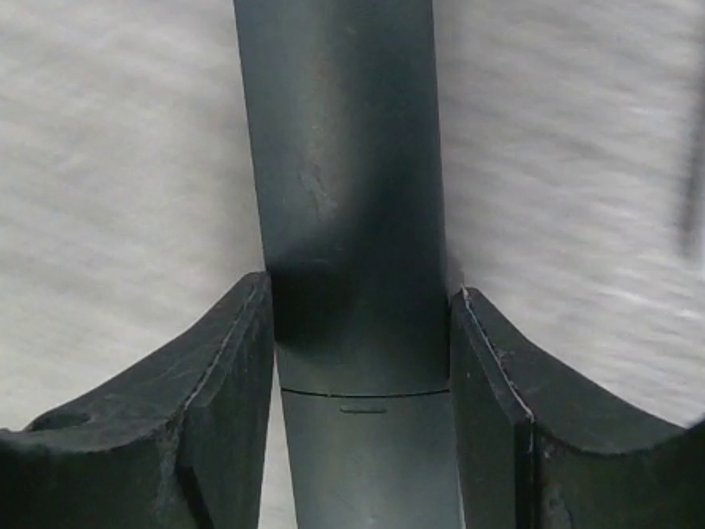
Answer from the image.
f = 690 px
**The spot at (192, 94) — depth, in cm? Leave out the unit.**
14.5

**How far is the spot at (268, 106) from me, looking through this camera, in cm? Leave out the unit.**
13.4

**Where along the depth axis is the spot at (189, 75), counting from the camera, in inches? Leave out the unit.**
5.6

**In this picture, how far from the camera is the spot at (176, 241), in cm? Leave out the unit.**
15.4

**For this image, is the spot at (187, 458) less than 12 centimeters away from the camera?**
Yes.

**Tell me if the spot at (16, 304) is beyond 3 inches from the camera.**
Yes.

